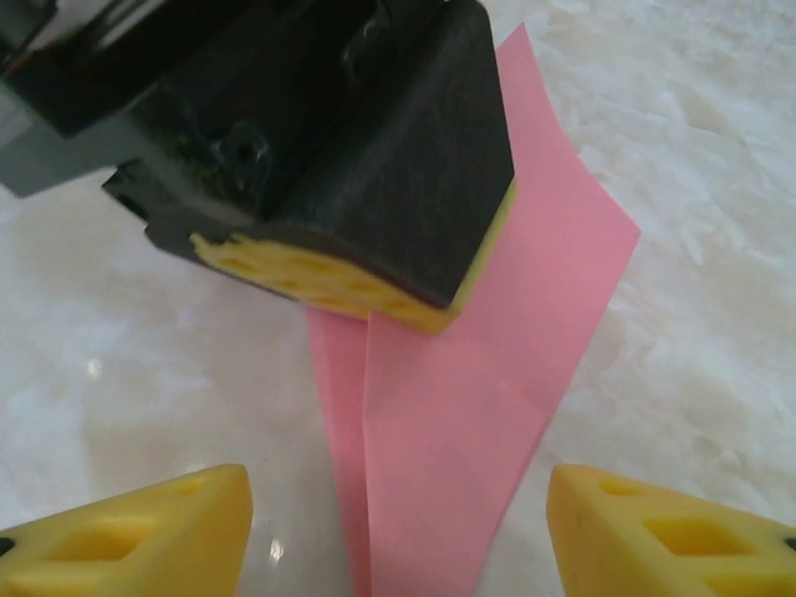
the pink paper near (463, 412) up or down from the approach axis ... Down
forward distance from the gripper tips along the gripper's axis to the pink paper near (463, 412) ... 5.1 centimetres
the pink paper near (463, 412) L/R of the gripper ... Right
